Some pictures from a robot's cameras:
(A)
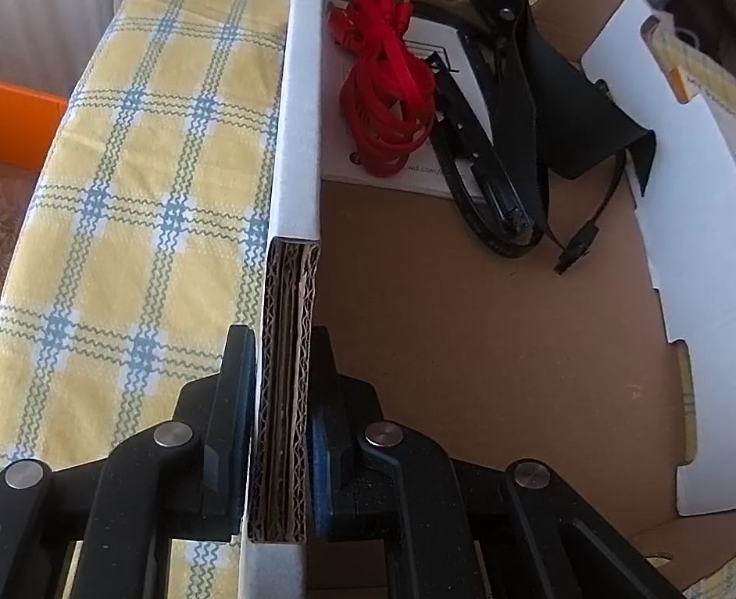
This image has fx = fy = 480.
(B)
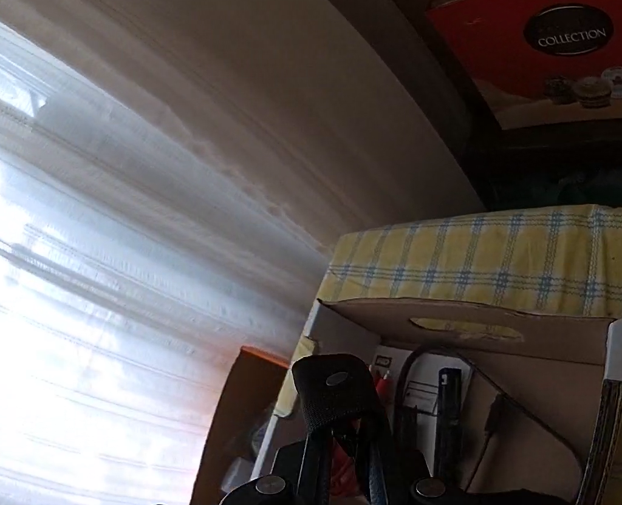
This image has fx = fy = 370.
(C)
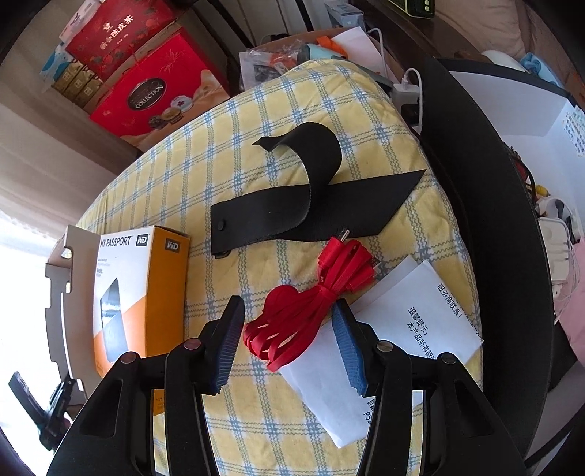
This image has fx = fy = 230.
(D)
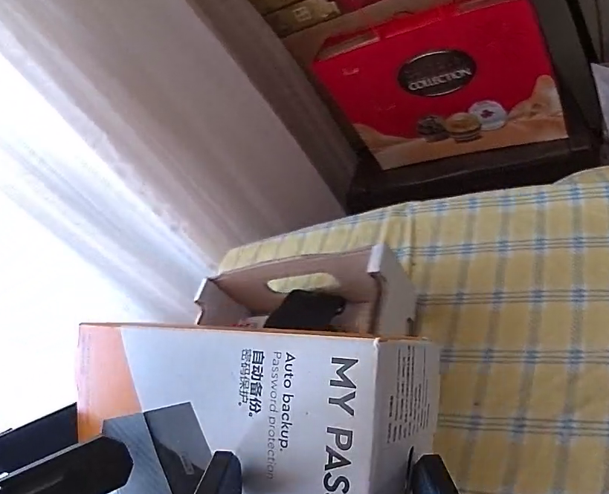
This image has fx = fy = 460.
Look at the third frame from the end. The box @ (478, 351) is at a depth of 7.7 inches.
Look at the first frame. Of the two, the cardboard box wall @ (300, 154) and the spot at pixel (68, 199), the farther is the spot at pixel (68, 199).
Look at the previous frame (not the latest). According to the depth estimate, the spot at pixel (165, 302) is 5.4 inches from the camera.
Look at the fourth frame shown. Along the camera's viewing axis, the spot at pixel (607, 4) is 28.3 inches out.
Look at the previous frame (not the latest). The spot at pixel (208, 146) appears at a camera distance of 7.7 inches.
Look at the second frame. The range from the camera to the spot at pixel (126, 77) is 9.8 inches.
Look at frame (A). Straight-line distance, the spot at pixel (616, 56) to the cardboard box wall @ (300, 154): 8.0 inches.
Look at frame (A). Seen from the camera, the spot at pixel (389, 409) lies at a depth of 5.6 inches.
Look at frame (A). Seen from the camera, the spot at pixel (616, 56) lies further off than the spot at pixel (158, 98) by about 1.8 inches.
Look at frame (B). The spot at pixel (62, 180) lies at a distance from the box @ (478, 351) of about 15.5 inches.
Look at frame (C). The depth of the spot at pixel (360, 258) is 4.4 inches.
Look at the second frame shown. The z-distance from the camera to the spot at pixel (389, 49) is 19.4 inches.
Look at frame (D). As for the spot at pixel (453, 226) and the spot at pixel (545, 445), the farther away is the spot at pixel (453, 226).
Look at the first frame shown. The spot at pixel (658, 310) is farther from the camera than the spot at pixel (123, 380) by 2.3 inches.
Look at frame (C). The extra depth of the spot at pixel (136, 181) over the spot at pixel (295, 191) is 3.2 inches.
